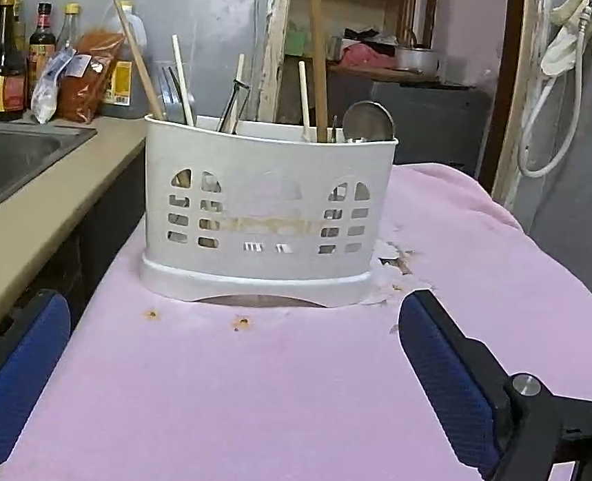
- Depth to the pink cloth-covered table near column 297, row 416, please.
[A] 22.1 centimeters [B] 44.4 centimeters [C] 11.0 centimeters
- [A]
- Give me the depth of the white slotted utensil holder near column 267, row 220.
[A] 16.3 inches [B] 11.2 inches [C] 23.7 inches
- [B]
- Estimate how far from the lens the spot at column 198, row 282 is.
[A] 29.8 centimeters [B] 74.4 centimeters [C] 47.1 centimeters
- [A]
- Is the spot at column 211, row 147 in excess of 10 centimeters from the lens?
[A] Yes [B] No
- [A]
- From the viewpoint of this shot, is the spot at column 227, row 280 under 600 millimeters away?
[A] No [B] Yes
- [B]
